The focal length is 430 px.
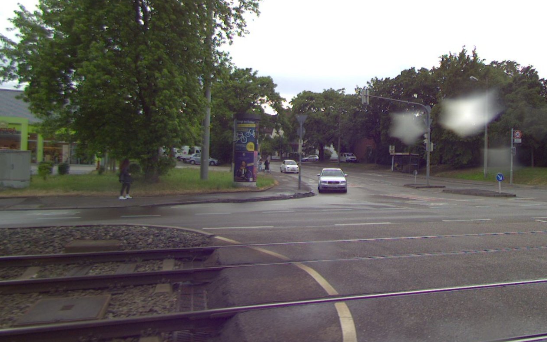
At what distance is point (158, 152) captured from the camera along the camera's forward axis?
2141cm

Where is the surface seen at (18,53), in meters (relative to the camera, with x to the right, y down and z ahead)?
(-9.59, -4.30, 17.50)

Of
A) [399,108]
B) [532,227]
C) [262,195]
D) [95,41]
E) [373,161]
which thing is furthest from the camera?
[373,161]

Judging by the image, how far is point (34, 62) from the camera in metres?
18.2

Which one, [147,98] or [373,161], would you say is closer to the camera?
[147,98]

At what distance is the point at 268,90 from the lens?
59811 millimetres

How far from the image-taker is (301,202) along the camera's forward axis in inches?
595

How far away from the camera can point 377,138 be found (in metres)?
67.0

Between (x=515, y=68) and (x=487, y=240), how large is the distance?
192ft

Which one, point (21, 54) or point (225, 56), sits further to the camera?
point (225, 56)

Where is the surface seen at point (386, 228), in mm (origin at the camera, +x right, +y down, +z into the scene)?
(2425, 1194, 8954)

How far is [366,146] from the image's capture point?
70.5 m

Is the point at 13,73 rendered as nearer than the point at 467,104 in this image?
Yes

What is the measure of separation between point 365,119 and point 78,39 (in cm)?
5196

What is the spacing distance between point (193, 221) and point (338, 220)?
3.41 meters

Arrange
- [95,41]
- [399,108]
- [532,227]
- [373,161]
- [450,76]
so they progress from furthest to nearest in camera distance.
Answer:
[373,161], [399,108], [450,76], [95,41], [532,227]

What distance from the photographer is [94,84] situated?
1695cm

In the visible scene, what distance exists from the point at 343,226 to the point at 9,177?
626 inches

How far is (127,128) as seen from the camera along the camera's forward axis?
64.3 ft

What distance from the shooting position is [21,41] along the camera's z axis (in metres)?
16.4

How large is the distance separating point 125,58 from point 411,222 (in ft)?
40.4

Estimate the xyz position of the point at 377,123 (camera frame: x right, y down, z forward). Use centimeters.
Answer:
(1667, -723, 6655)

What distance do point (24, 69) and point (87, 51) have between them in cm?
316
